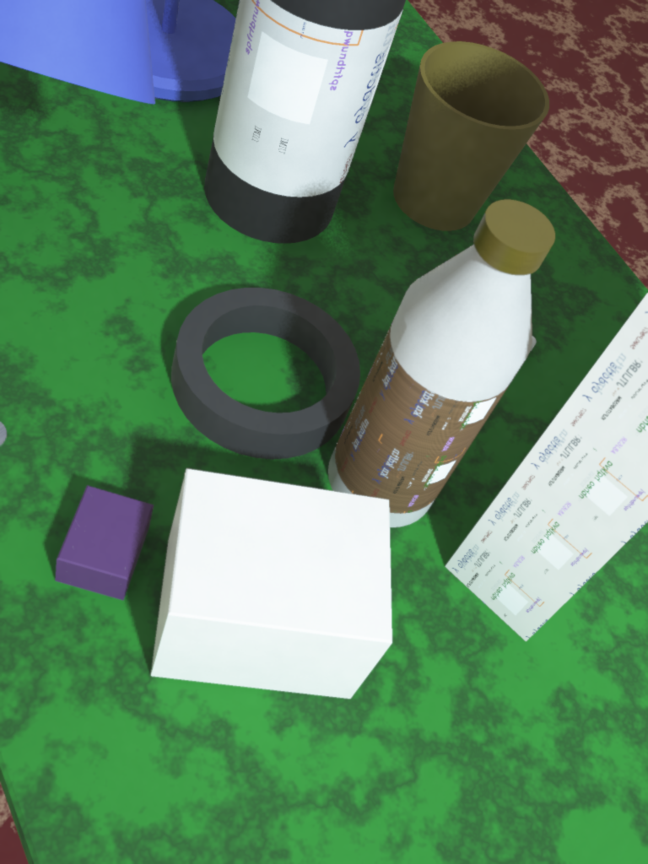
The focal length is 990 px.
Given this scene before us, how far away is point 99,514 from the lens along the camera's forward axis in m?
0.465

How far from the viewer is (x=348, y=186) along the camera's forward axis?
68.5 cm

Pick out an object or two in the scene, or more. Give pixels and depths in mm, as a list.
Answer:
- block (104, 542): 458 mm

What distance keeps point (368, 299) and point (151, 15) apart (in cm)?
27.8

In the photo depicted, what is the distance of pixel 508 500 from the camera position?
1.519 ft

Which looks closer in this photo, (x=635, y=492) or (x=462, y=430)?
(x=635, y=492)

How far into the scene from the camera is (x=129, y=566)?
0.454 m

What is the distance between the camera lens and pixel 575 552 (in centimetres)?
45.0

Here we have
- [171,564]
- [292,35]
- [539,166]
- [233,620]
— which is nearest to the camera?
[233,620]

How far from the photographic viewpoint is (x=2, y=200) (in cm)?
59.7

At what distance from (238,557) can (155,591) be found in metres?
0.075

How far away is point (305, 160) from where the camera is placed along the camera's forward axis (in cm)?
58.1

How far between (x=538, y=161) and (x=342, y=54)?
27.9 cm

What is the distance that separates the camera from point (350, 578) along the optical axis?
42.8 centimetres

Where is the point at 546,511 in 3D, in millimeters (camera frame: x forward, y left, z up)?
(449, -101, -36)

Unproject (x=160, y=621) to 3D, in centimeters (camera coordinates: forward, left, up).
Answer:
(44.3, 7.3, -8.5)

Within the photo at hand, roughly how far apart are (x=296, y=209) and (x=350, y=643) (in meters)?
0.302

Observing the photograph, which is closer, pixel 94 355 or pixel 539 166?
pixel 94 355
